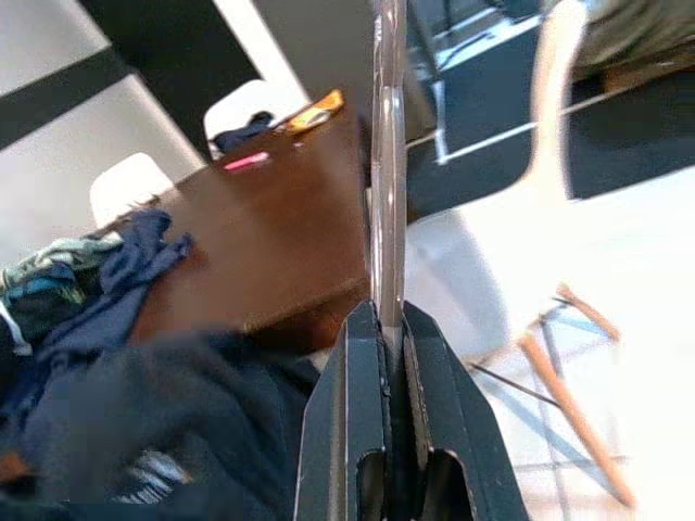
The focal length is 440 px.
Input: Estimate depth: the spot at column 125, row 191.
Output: ~49.3 inches
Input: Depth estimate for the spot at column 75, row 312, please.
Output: ~22.2 inches
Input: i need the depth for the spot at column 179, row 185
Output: ~41.8 inches
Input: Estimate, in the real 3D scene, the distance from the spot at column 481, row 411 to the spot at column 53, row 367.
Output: ~22.0 inches
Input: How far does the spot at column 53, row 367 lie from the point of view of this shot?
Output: ~19.5 inches
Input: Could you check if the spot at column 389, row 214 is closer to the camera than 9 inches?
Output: Yes
